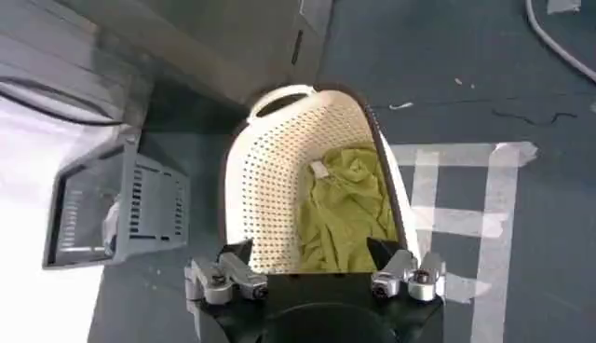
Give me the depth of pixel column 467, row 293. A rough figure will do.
47 cm
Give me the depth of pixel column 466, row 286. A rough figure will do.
47 cm
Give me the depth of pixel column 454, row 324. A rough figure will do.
47 cm
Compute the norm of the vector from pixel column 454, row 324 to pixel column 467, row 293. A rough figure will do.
5 cm
